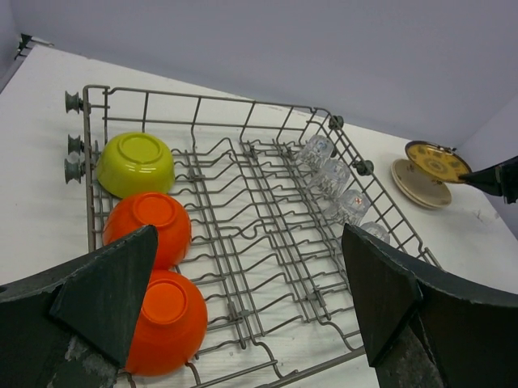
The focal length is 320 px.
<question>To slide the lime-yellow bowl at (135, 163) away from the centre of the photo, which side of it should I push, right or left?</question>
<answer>right</answer>
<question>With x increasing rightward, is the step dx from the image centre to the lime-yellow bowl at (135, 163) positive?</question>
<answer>no</answer>
